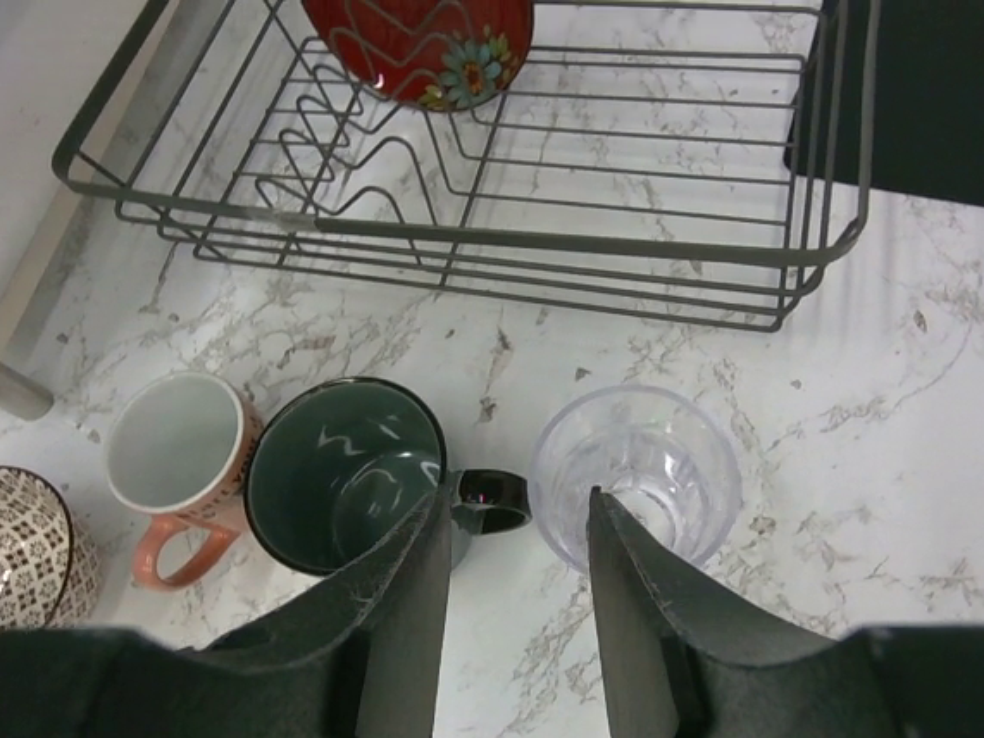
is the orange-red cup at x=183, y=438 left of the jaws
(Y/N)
Y
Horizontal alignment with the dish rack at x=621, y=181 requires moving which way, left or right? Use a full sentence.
To center on the dish rack at x=621, y=181, the arm must translate right.
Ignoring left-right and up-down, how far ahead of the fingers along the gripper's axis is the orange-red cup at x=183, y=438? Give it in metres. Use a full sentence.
The axial distance from the jaws to the orange-red cup at x=183, y=438 is 0.125 metres.
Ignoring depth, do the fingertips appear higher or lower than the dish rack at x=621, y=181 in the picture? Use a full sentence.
The fingertips are lower in the picture.
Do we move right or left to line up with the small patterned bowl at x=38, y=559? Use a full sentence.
The side of the gripper that the small patterned bowl at x=38, y=559 is on is the left.
